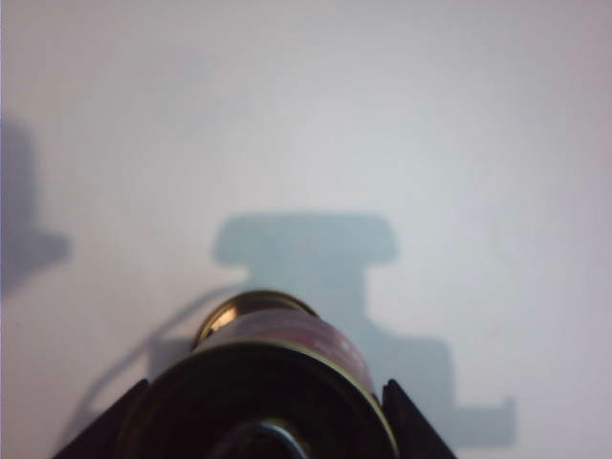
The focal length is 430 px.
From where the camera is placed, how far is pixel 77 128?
236 mm

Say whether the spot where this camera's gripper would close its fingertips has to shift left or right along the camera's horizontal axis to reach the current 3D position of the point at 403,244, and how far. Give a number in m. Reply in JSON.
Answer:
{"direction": "right", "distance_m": 0.056}

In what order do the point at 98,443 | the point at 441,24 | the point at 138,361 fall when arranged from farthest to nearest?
the point at 441,24 > the point at 138,361 > the point at 98,443

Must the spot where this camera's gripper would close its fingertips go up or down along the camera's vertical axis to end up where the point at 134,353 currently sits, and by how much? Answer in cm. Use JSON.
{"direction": "down", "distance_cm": 2.2}

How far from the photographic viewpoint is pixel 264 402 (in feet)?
0.275

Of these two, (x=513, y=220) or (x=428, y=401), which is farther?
(x=513, y=220)

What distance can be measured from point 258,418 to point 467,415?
0.508 ft

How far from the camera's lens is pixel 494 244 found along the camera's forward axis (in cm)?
22.7

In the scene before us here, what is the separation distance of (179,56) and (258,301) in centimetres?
14.9

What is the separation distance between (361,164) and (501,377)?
12.7 centimetres

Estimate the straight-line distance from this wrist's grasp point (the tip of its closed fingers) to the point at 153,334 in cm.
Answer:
13.2

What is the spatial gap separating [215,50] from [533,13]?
0.195m

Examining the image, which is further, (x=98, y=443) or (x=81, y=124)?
(x=81, y=124)

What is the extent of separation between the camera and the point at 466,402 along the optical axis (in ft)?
0.675

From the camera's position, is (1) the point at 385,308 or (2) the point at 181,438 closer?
(2) the point at 181,438

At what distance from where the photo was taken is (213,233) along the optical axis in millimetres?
223

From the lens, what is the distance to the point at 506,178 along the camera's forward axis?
0.780ft

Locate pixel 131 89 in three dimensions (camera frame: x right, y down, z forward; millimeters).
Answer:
(-100, -77, 244)

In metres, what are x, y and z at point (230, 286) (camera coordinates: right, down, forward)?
(-0.040, 0.029, 0.216)

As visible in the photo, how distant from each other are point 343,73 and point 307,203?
0.271ft

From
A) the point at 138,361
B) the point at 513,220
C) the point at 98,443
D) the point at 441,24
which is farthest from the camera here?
the point at 441,24

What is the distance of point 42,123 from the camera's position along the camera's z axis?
23.6cm

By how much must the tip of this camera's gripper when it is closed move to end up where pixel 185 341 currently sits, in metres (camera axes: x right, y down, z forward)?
(-0.051, 0.017, 0.113)

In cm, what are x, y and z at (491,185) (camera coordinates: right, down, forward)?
(9.7, -2.3, 23.6)

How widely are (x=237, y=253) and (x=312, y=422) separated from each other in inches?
5.65

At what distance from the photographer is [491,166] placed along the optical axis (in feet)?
0.786

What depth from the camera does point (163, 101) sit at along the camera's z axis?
243mm
